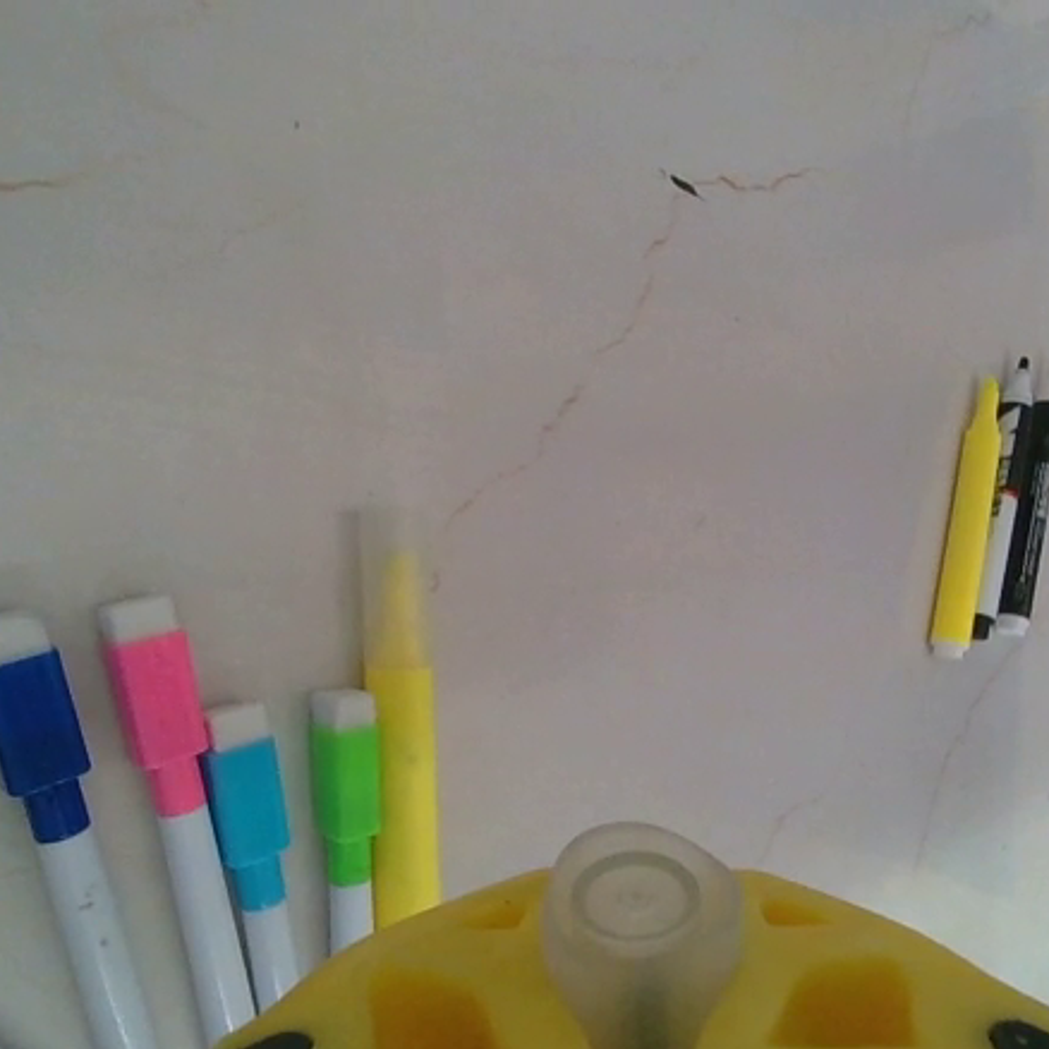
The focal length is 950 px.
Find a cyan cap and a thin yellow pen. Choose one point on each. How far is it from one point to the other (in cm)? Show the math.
Cyan cap: pixel (245, 793), depth ~ 18.5 cm
Thin yellow pen: pixel (966, 516), depth ~ 38.8 cm
Offset in the image plane ~ 22.4 cm
Depth offset = 38.8 - 18.5 = 20.3 cm
Straight-line distance = sqrt(offset in the image plane**2 + depth offset**2) = sqrt(22.4**2 + 20.3**2) = 30.2 cm
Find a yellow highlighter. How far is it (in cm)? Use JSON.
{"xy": [405, 803], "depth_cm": 20.9}
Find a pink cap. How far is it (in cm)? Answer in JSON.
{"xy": [149, 683], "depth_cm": 17.1}
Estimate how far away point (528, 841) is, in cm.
24.8
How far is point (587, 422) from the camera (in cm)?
25.6
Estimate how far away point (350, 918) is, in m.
0.204
